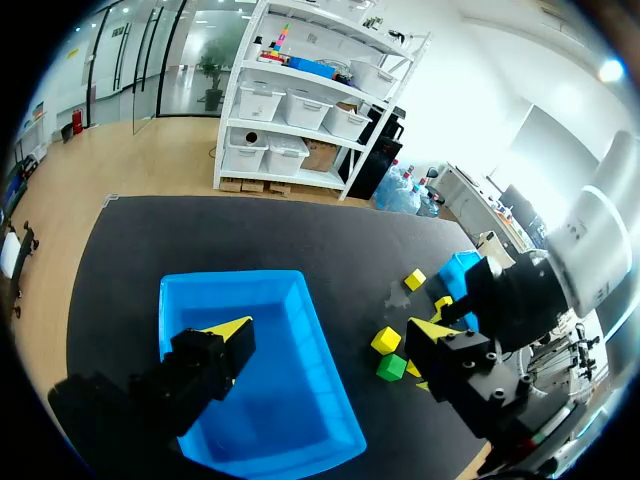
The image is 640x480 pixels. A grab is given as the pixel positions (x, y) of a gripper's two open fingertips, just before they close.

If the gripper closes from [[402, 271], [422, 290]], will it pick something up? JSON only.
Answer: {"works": true}

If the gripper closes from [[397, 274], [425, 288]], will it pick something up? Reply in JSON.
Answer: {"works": true}

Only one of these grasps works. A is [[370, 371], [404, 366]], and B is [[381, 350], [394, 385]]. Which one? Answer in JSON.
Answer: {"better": "A", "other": "finger_hits_object"}

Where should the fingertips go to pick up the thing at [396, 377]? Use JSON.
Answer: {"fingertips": [[380, 329], [383, 382]]}

